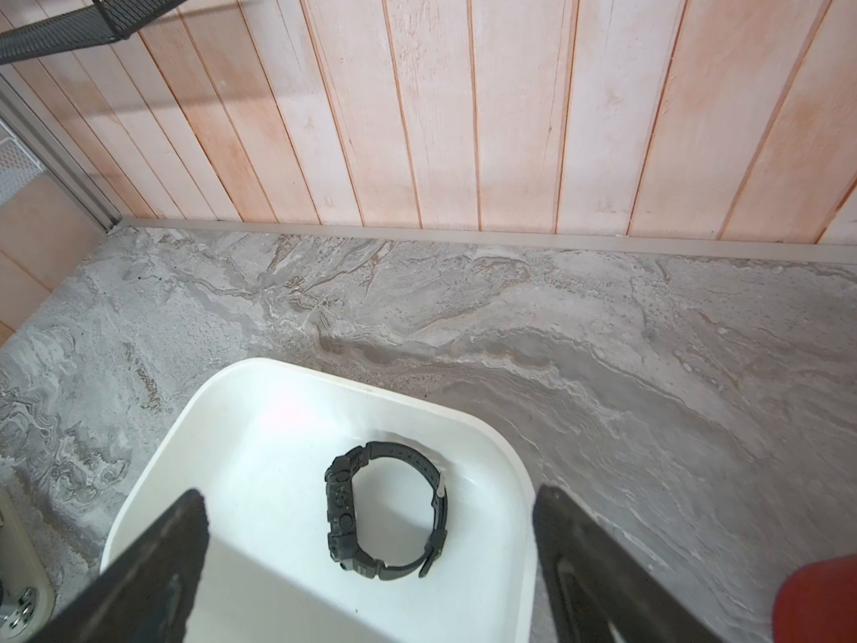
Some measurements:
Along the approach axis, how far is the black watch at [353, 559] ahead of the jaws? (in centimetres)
7.5
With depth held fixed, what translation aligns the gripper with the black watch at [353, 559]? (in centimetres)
1.4 left, 14.4 down
